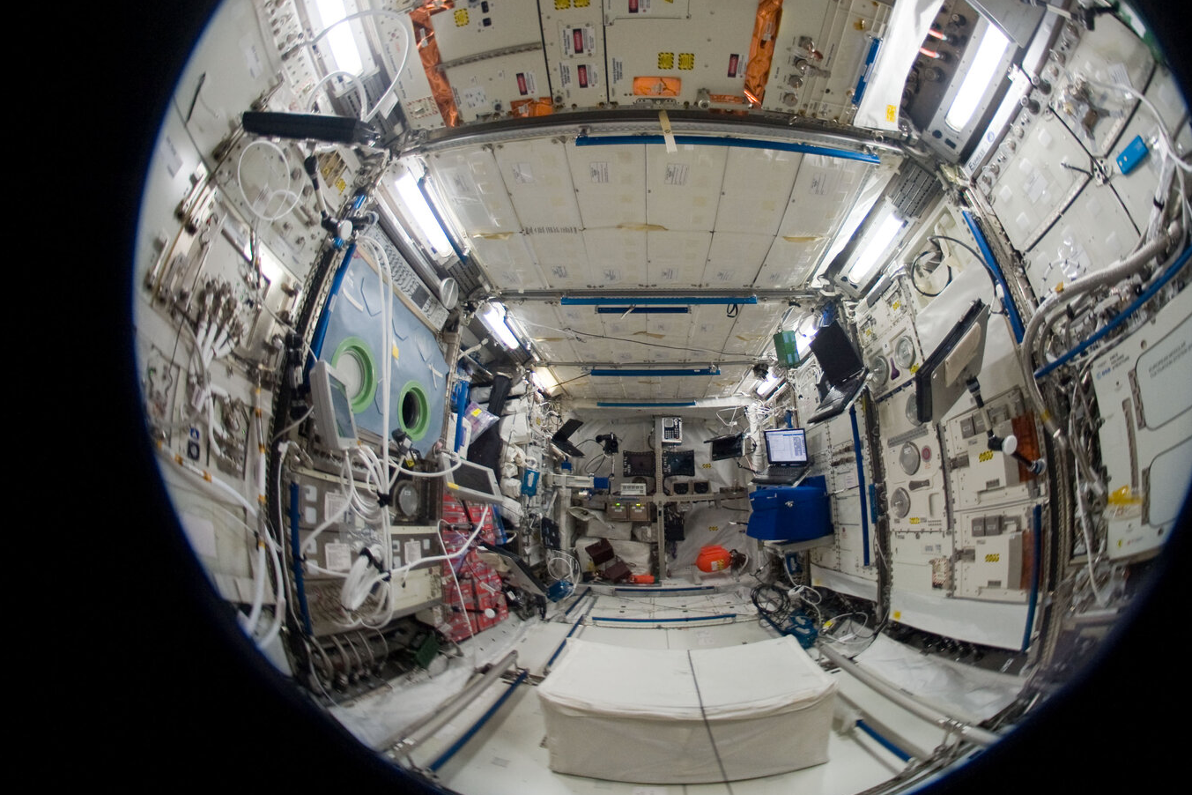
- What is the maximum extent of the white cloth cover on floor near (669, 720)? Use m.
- 0.97 m
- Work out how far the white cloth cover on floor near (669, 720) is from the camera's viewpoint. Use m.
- 1.64 m
